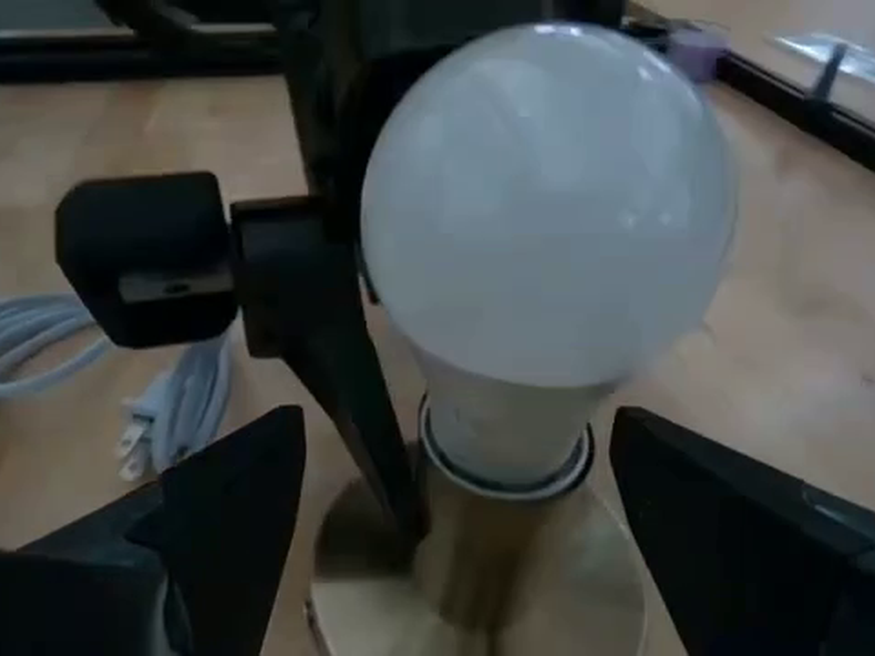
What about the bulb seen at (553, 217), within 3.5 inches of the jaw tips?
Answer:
Yes
